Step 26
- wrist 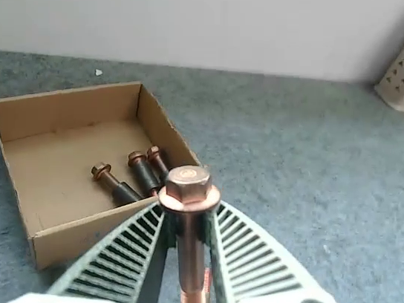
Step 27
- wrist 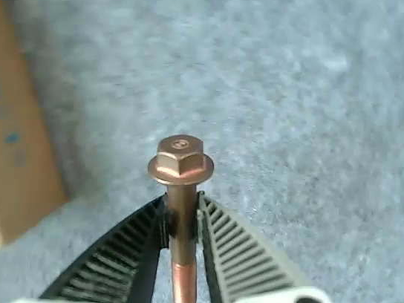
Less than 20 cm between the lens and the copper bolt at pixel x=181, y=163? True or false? true
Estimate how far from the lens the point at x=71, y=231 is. about 20.1 cm
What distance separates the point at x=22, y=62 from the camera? about 17.1 cm
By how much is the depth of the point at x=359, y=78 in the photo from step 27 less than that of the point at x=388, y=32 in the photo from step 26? 40.6 cm
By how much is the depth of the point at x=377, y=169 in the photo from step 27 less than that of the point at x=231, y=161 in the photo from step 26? 24.7 cm
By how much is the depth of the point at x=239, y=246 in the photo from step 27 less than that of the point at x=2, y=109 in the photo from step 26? 19.8 cm
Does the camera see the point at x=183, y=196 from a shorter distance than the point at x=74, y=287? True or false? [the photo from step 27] false
